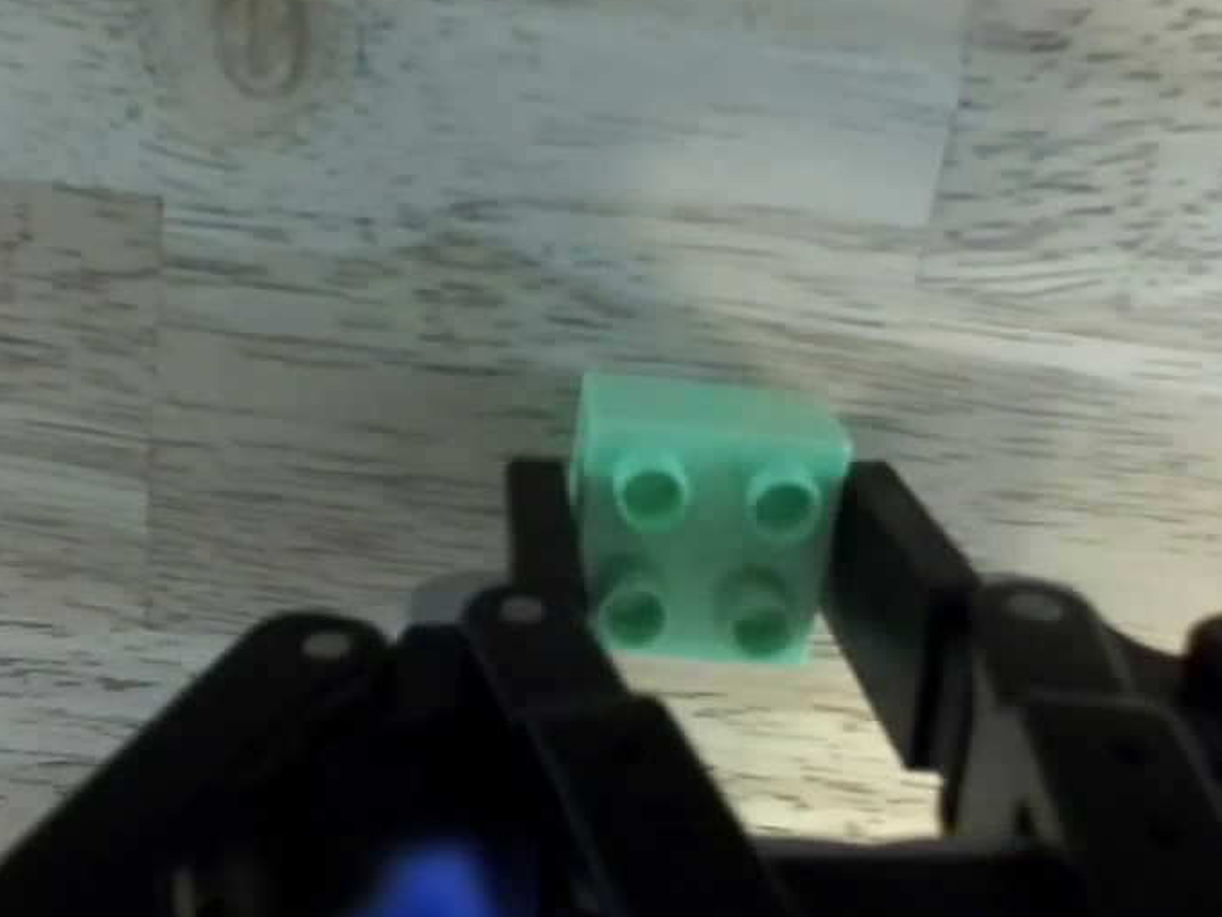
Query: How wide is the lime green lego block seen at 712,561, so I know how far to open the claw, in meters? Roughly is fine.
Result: 0.03 m
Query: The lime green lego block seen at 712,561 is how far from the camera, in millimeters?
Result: 160 mm
